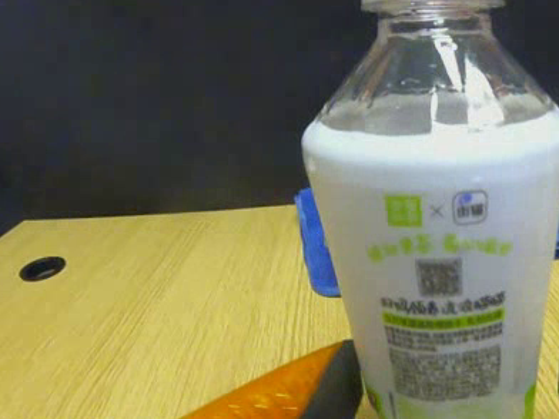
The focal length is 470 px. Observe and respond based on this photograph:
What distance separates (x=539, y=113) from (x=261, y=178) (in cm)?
47.1

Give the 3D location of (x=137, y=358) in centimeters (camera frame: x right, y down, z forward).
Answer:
(-11.4, 12.2, 31.6)

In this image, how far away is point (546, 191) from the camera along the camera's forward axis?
82mm

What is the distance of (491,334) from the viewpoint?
9.8 centimetres

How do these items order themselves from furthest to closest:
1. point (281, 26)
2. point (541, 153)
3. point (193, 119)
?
point (193, 119), point (281, 26), point (541, 153)

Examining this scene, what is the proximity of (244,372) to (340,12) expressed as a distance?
0.384m

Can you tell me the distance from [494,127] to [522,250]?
0.032 metres

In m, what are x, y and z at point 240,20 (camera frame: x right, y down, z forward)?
(-0.055, -0.221, 0.453)

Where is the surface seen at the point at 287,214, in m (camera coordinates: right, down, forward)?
(0.009, 0.007, 0.538)

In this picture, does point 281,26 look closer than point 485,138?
No

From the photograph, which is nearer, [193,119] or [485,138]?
[485,138]

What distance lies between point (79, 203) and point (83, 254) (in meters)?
0.135

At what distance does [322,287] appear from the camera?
369mm

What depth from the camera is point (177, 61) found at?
49.0 centimetres

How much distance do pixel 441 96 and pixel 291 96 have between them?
1.371 ft

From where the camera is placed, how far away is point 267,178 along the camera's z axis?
0.543m

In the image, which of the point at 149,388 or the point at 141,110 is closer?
the point at 149,388

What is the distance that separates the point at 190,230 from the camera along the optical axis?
0.535 metres

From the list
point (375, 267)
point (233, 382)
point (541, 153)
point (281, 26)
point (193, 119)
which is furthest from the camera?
point (193, 119)

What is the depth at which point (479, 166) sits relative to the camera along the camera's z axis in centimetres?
7.7

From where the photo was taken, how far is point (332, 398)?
124 mm

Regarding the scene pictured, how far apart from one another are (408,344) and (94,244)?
50.3 centimetres

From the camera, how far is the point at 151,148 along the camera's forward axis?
55.2 cm
